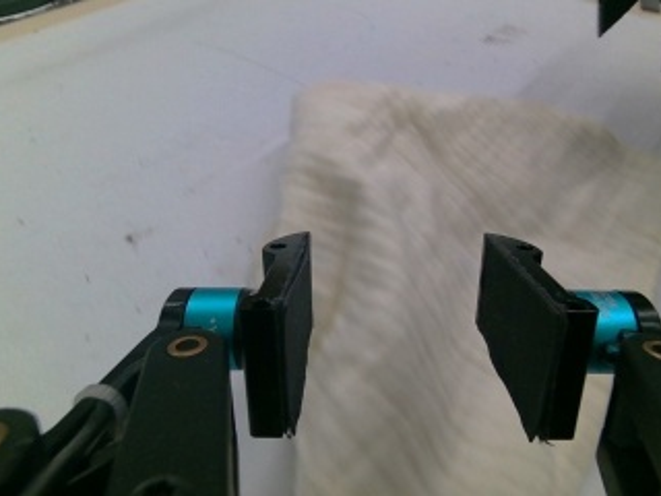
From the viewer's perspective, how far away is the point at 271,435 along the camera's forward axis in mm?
80

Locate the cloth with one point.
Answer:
(432,238)

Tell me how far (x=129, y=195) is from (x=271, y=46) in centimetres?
18.9

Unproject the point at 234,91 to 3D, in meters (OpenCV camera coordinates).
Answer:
(-0.067, -0.109, 0.316)

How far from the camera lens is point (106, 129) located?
28.4cm

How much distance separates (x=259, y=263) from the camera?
213mm

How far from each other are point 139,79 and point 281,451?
279mm

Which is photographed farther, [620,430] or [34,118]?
[34,118]

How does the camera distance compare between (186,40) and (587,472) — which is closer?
(587,472)

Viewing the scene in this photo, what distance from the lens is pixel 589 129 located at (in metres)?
0.30

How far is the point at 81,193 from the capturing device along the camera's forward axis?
0.804ft

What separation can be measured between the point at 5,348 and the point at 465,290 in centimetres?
19.4

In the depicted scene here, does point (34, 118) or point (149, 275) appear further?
point (34, 118)

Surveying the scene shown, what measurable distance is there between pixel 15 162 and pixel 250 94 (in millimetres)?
146

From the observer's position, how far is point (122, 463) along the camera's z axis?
0.05 meters

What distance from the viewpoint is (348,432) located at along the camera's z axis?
157mm

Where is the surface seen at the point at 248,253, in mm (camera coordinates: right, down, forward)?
(-39, 2, 218)

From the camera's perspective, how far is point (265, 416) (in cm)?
7.9
